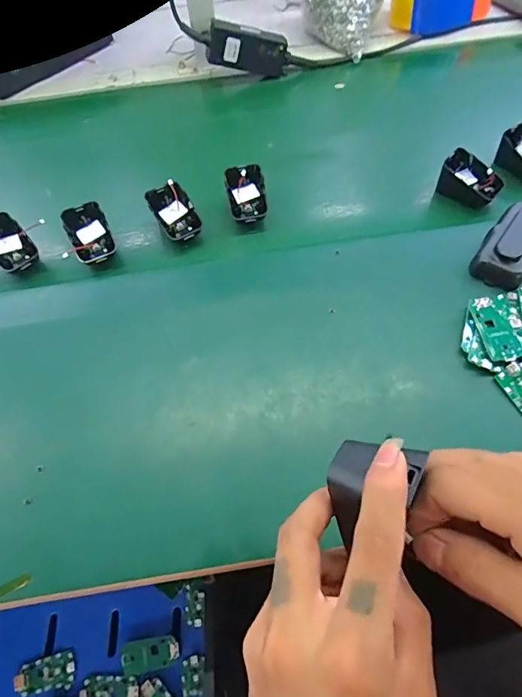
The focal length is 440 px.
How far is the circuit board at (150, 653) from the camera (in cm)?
48.3
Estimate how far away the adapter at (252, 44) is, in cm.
65.2
